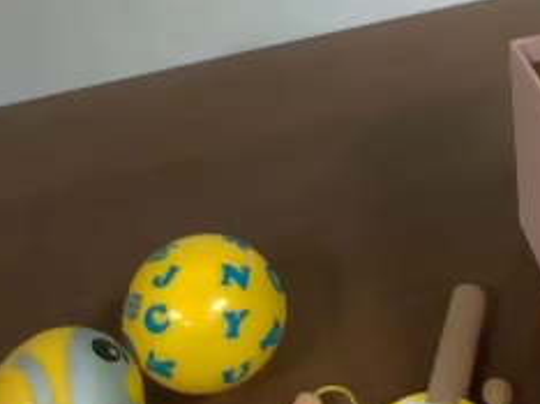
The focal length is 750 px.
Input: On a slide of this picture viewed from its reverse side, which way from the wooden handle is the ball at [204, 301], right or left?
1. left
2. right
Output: 2
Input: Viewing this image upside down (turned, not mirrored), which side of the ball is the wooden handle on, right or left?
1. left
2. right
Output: 1
